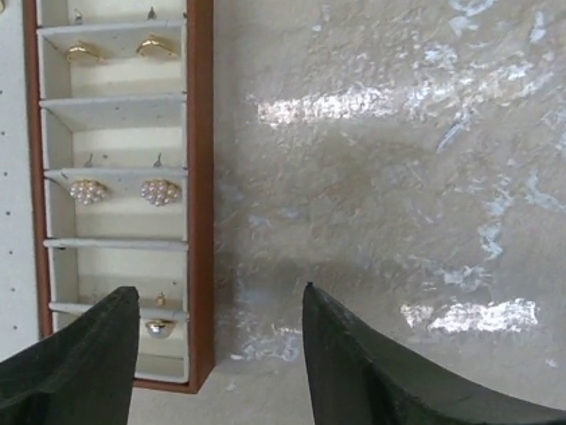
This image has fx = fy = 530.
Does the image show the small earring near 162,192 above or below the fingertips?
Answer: above
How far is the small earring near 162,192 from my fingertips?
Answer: ~5.0 cm
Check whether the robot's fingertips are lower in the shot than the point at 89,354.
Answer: no
